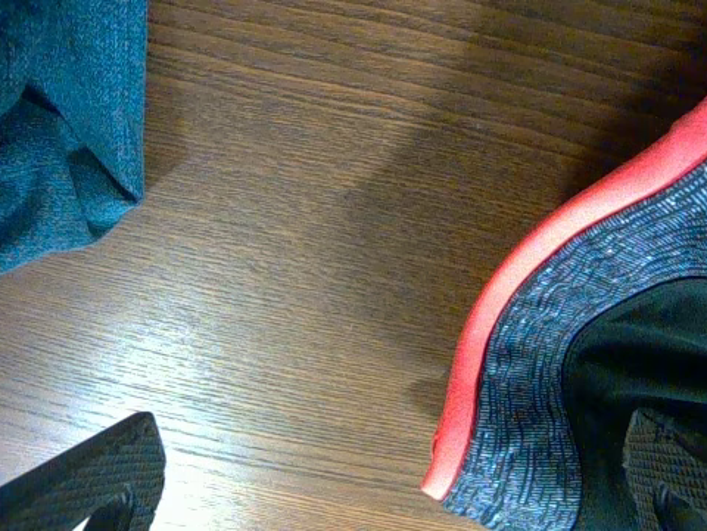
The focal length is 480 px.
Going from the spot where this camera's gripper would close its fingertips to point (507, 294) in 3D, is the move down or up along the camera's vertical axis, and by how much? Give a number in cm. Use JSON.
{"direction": "up", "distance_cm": 2.6}

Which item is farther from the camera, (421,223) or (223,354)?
(223,354)

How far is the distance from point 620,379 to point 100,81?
187 mm

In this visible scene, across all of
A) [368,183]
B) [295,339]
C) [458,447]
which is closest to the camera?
[458,447]

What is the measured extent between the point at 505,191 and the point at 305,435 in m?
0.136

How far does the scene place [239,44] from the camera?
0.149 meters

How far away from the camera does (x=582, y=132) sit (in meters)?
0.140

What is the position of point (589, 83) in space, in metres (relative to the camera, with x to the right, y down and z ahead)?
(0.070, -0.054, 0.134)

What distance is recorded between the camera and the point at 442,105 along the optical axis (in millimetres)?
145

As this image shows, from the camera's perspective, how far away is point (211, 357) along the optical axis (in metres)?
0.203

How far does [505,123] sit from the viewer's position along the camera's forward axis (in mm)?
143

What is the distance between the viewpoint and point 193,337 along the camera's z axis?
20.0 centimetres

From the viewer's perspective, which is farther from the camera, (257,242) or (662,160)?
(257,242)

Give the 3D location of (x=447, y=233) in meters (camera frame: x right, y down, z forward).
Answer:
(0.032, -0.011, 0.162)

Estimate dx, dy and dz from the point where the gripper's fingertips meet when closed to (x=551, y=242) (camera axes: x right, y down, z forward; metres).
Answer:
(0.043, -0.040, 0.023)

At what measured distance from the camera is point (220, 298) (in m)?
0.190

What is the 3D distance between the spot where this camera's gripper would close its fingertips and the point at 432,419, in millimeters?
109

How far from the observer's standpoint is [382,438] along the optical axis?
0.674 feet

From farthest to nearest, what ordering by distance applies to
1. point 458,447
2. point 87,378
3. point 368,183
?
point 87,378 > point 368,183 > point 458,447

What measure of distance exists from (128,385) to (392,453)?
119 mm

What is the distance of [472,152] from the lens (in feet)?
0.490

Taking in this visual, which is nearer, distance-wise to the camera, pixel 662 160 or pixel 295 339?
pixel 662 160

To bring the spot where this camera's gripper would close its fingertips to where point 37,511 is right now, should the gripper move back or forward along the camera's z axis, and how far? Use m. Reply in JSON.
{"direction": "back", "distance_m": 0.027}

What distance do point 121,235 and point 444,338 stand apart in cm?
12.6

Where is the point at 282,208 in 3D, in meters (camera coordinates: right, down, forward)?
(-0.024, -0.020, 0.169)

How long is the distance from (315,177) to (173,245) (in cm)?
6.2
